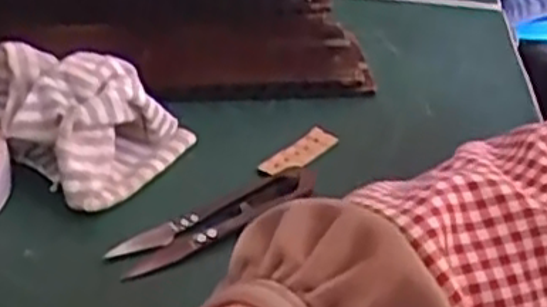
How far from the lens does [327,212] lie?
10.17 inches

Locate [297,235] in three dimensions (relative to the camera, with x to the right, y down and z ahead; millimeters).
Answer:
(7, 24, 253)

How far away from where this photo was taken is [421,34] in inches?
21.34

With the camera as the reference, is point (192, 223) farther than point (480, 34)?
No

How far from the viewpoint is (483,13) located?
58.6cm

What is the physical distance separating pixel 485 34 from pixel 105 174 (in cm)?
28.8

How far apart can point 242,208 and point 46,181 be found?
0.300 ft

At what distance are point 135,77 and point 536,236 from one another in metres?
0.22

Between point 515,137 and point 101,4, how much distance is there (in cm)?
26.5

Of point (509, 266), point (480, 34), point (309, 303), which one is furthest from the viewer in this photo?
point (480, 34)

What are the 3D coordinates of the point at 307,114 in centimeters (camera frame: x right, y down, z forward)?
(1.9, -2.2, 47.9)

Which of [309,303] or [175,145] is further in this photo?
[175,145]

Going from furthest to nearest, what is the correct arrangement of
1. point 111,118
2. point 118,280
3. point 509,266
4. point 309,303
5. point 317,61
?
point 317,61 > point 111,118 > point 118,280 > point 509,266 > point 309,303

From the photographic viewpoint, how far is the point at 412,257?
24.6 cm

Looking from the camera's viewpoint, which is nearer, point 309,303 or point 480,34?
point 309,303

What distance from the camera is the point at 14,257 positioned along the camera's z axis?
0.37m

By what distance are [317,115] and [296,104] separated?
0.045 ft

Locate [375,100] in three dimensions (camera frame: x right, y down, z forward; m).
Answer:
(0.057, -0.030, 0.480)

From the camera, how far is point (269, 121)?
1.537 ft

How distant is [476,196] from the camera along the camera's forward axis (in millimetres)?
273

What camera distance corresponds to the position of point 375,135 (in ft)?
1.60

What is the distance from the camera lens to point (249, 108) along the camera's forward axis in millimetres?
471

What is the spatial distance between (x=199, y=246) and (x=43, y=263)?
64 mm
